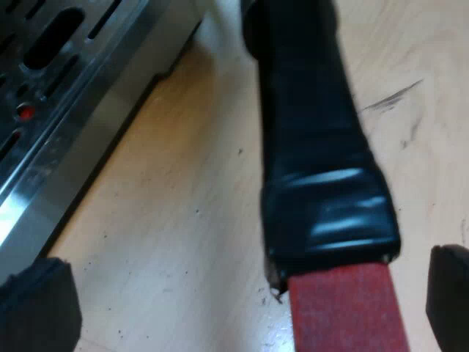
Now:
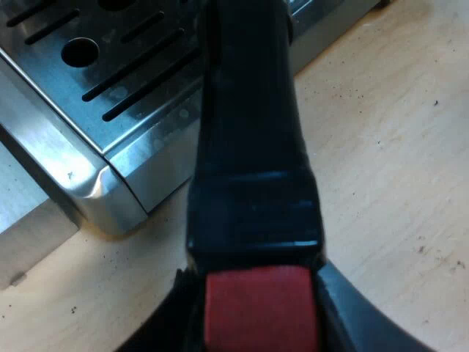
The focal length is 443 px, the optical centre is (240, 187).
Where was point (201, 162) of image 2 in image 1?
moved
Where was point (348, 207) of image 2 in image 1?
[184, 288]
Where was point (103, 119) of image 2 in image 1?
out of view
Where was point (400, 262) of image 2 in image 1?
[246, 324]
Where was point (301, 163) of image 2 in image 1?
moved
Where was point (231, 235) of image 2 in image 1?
moved
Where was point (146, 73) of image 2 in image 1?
out of view
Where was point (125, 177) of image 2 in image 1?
out of view
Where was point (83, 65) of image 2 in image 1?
out of view
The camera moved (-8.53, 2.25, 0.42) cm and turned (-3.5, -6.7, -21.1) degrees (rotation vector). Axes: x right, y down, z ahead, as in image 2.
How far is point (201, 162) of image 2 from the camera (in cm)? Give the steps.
Match in image 1: it moved, so can't triangulate
Estimated depth ≈ 9.3 cm
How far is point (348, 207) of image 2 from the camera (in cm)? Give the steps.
Match in image 1: (184, 288)
Lens distortion: small
With the camera's turn undone = (184, 288) rotated by (3.5, 6.7, 21.1) degrees = (208, 243)
Parallax in x = 208 − 348 = -140 px
Pixels from centre = 208 − 240 = -32 px
Depth = (focal length × move right − pixels from centre × move ahead) ÷ parallax = (443 × (-8.53) − (-32) × 0.42) ÷ (-140) = (-3778.79 − (-13.44)) ÷ (-140) = -3765.35 ÷ (-140) = 26.9 cm
